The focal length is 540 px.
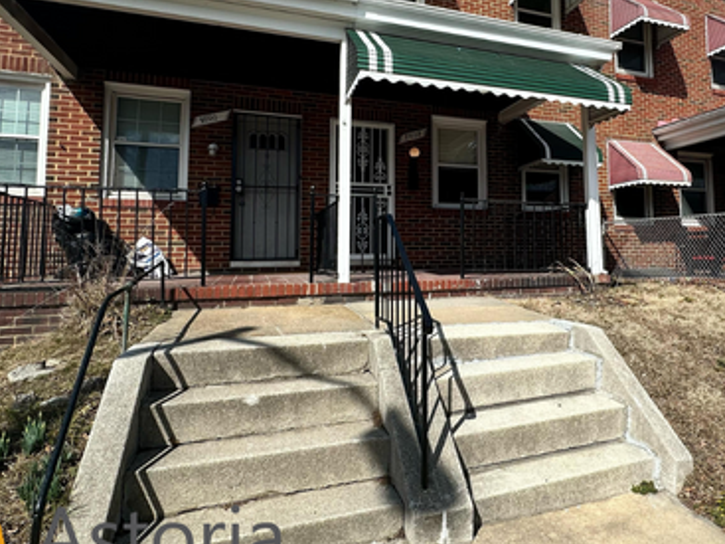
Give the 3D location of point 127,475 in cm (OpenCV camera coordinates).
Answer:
(-118, 104, 334)

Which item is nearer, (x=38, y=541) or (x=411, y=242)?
(x=38, y=541)

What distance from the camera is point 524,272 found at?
8.02 meters

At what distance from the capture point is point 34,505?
3.24 m

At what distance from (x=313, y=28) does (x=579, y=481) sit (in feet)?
18.0

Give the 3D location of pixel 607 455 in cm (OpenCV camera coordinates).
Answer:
(170, 126, 364)

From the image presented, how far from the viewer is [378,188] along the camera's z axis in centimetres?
869

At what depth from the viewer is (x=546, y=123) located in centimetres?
891

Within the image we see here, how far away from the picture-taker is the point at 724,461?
3496 millimetres

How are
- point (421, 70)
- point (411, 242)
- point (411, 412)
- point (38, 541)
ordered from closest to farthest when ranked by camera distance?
point (38, 541) → point (411, 412) → point (421, 70) → point (411, 242)

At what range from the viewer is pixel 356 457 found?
3522mm

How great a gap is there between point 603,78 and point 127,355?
635cm

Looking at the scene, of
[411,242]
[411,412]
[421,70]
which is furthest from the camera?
[411,242]

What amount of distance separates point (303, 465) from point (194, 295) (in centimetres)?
311

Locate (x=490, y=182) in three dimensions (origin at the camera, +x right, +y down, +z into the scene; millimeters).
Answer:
(2279, -1568, 9187)

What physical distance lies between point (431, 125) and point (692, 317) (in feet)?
17.0

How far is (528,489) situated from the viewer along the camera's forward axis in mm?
3329

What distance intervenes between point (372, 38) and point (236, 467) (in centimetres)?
486

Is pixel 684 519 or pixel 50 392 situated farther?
pixel 50 392

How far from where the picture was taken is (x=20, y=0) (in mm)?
6307

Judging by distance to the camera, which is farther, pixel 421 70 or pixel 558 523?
pixel 421 70

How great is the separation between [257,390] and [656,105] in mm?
10027

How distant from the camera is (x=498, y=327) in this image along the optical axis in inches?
186
